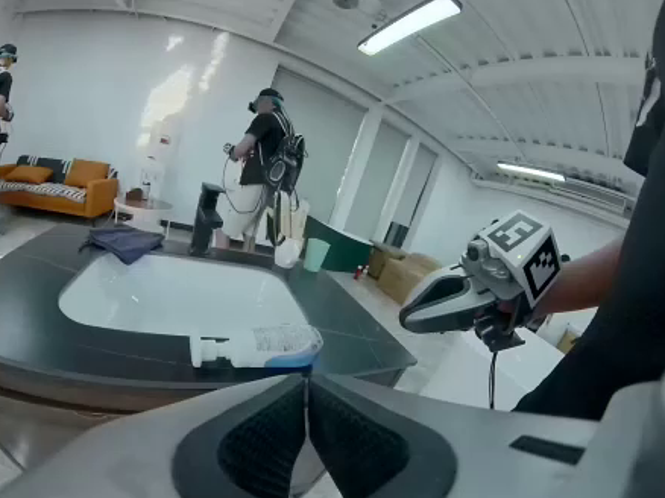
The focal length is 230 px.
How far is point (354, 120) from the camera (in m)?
3.232
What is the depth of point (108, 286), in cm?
39.4
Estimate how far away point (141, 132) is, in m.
2.276
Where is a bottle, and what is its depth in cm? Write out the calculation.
Pixel: (287, 346)
Endpoints: (256, 328), (256, 366)
Apparent size = 366 - 328 = 38 px
Physical size ≈ 4.7 cm
Depth = focal length * physical size / apparent size = 230 * 4.7 / 38 = 28.4 cm
